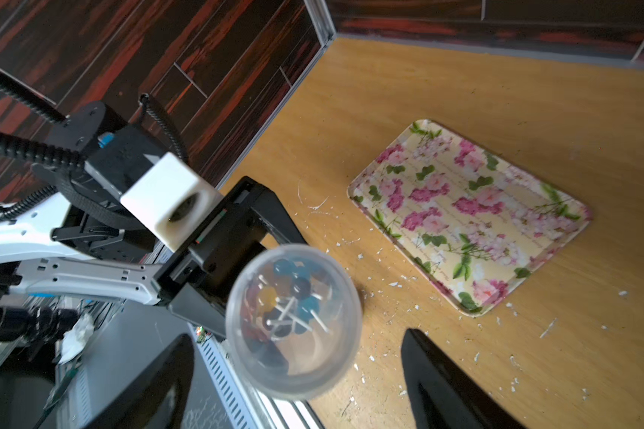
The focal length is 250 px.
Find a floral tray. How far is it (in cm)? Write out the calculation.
Location: (473, 213)
Opposite edges: (411, 260), (511, 163)
Size in pixels = sqrt((511 - 411)**2 + (260 - 163)**2) = 139 px
True size ~ 21.6 cm
Depth = focal length * true size / size in pixels = 250 * 21.6 / 139 = 38.8 cm
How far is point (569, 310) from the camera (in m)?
0.315
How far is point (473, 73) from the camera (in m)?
0.511
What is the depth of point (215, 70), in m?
0.680
